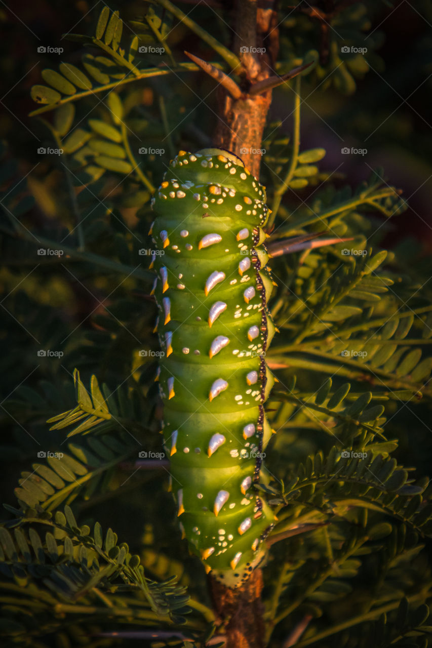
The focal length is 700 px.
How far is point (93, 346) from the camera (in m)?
0.14
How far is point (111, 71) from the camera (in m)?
0.13
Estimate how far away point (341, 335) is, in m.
0.14
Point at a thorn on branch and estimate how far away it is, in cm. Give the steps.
Pixel: (302, 244)
Endpoints: (267, 249), (353, 236)
Span in pixels = sqrt((353 - 267)**2 + (249 - 236)**2) = 87 px
Physical span ~ 1.6 cm
Distance from the camera = focal length * physical span / span in pixels = 700 * 1.6 / 87 = 12.9 cm
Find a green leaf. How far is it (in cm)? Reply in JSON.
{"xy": [98, 396], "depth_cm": 11.5}
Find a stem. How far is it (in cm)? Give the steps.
Pixel: (118, 83)
Endpoints: (28, 114), (219, 64)
Span in pixels = sqrt((219 - 28)**2 + (114 - 64)**2) = 197 px
Physical span ~ 3.4 cm
Distance from the camera = focal length * physical span / span in pixels = 700 * 3.4 / 197 = 12.1 cm
